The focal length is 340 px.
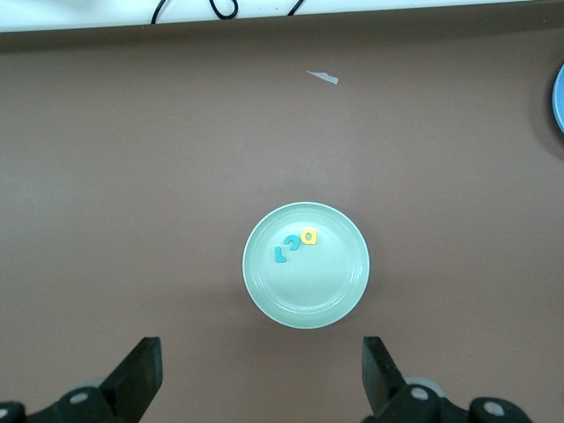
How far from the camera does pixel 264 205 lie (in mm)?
561

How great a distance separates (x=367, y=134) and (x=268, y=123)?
0.535 ft

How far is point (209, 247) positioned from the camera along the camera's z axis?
0.563m

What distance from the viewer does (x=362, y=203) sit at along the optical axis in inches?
21.90

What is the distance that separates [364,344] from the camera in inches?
5.72

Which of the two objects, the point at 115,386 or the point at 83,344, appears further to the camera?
the point at 83,344

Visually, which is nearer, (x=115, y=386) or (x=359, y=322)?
(x=115, y=386)

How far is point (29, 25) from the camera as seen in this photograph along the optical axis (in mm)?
574

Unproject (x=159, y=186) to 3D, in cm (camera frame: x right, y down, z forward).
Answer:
(-20.8, -4.8, 56.8)

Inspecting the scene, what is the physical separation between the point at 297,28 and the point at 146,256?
0.455 metres

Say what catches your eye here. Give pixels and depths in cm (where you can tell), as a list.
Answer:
- green plate (307,285): 54.9 cm
- blue plate (559,92)
- white scrap (322,77): 56.3 cm

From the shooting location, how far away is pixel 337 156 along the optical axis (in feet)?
1.835

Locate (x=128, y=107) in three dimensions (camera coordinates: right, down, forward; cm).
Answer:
(-26.4, -18.3, 57.2)

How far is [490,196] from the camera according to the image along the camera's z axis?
550 mm

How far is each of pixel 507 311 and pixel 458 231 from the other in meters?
0.150

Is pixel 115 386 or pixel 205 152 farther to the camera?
pixel 205 152

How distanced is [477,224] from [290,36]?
43.6 cm

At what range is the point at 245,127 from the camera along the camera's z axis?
0.565 metres
